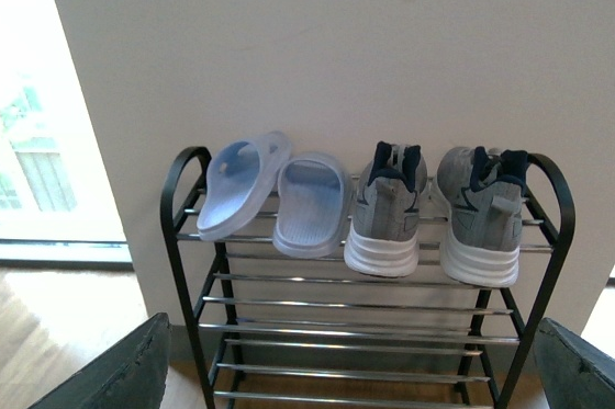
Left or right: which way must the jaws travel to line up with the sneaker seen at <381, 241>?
Looks like right.
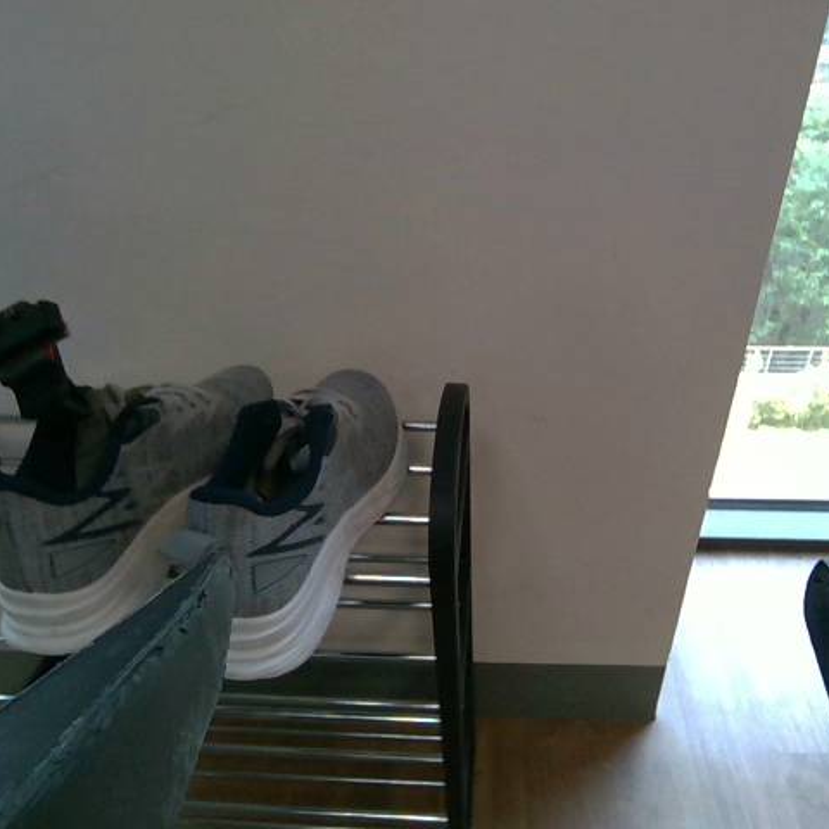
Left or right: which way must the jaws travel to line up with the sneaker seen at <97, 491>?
Looks like left.
